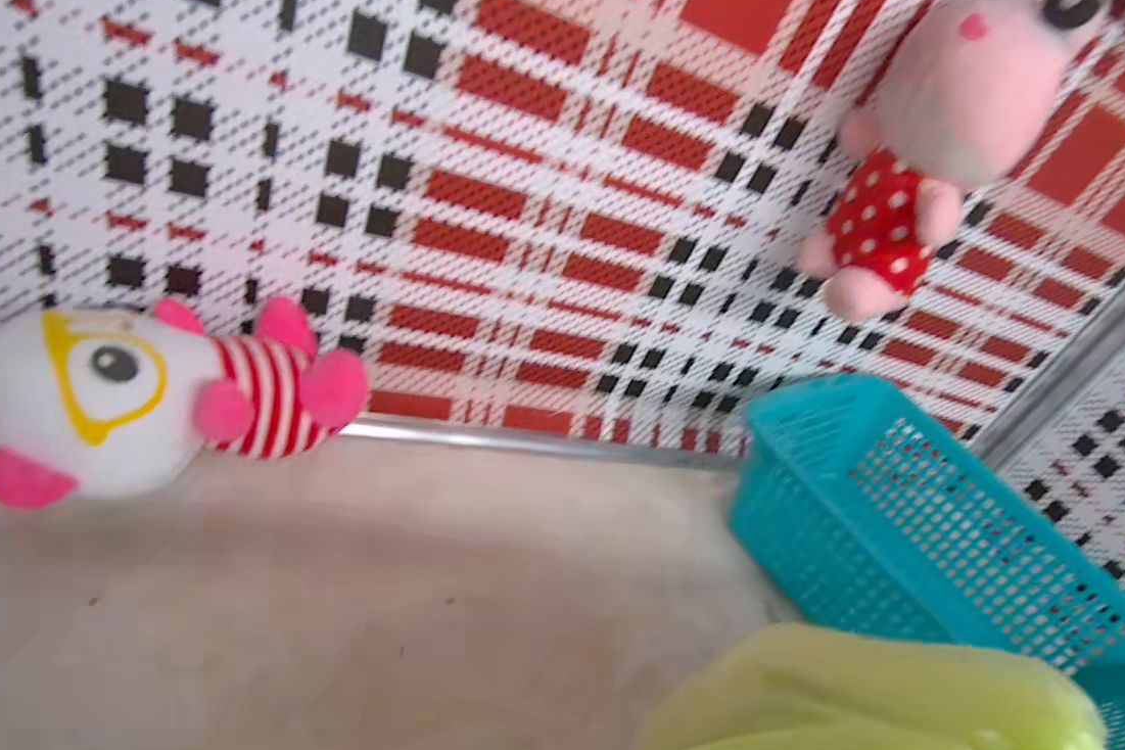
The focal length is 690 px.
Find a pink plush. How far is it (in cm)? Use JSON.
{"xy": [954, 115], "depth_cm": 39.3}
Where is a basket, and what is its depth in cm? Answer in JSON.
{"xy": [900, 486], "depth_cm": 69.6}
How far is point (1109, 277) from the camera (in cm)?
69.5
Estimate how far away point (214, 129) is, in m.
0.381
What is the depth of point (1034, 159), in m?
0.565
